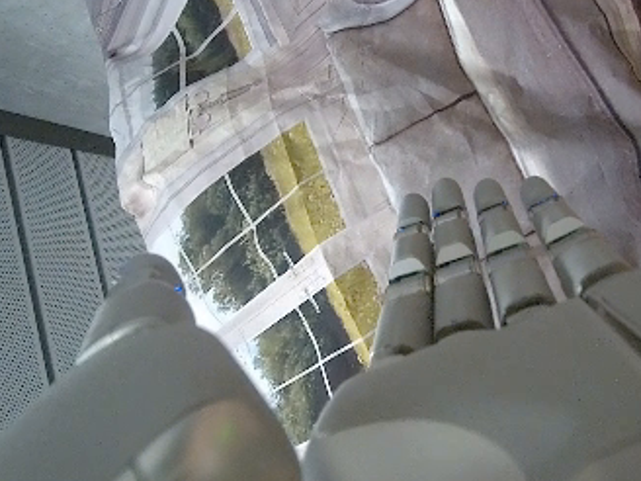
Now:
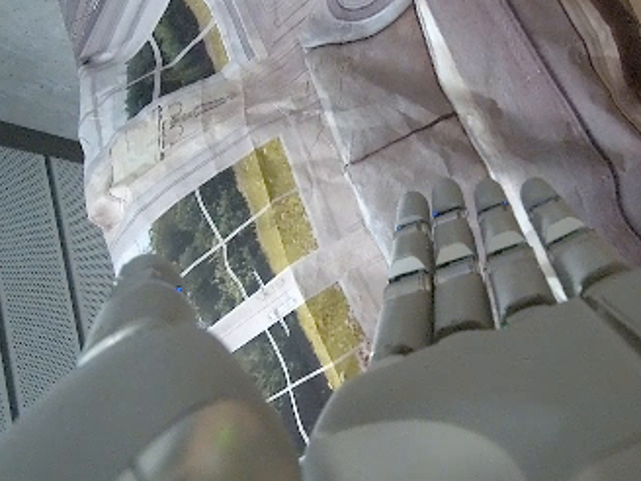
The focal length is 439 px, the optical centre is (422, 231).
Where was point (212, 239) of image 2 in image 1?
[242, 222]
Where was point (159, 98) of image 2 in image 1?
[186, 87]
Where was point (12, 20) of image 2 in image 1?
[38, 17]
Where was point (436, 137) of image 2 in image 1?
[459, 116]
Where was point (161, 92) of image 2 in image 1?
[187, 82]
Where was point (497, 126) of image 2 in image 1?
[518, 103]
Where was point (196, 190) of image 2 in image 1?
[226, 175]
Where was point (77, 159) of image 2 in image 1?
[103, 151]
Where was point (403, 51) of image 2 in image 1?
[423, 33]
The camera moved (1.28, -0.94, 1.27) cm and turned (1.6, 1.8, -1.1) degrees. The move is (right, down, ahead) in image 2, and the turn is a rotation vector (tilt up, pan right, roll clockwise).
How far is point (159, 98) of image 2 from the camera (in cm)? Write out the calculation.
Same point in image 1: (186, 87)
Lens distortion: small, but non-square pixels can throw off triangulation
Depth by eye ~ 65.3 cm
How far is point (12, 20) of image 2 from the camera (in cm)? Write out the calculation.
Same point in image 1: (38, 17)
Lens distortion: small, but non-square pixels can throw off triangulation
Depth by eye ~ 103.3 cm
